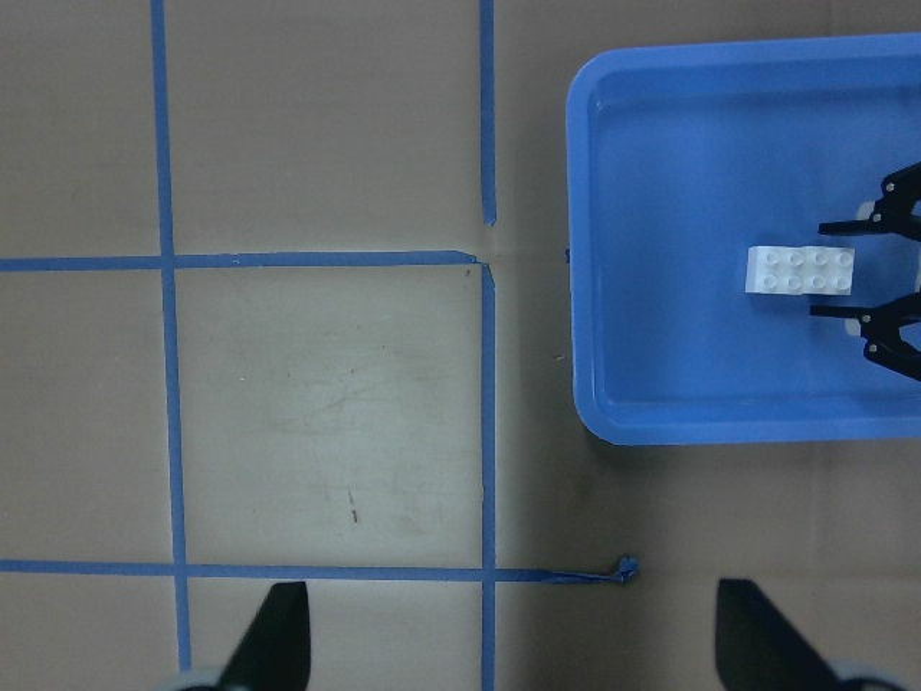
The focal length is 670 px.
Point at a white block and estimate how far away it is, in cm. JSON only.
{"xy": [810, 269], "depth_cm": 45.4}
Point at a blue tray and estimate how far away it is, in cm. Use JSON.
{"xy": [711, 151], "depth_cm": 46.8}
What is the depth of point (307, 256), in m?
0.49
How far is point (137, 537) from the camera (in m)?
0.52
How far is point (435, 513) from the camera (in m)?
0.51
